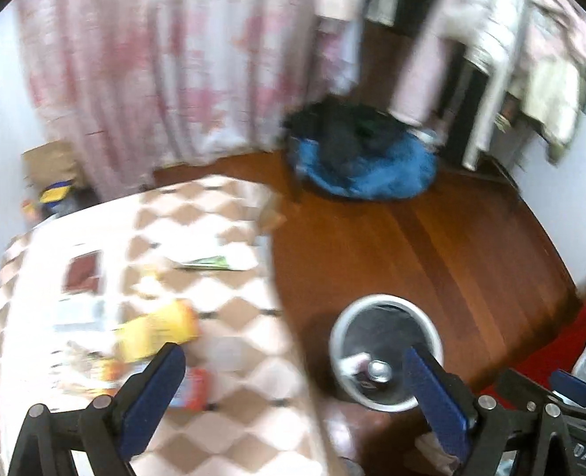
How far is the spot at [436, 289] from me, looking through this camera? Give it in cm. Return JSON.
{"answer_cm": 89.7}
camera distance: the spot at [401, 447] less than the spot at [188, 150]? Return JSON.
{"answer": true}
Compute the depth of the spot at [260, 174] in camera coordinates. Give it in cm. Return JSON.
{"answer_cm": 116.2}
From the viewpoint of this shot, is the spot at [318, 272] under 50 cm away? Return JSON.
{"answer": false}
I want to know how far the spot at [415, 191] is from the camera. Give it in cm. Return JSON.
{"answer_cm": 108.6}
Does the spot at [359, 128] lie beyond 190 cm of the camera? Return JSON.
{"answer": false}
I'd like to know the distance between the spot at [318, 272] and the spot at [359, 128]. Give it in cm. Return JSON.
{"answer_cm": 55.1}
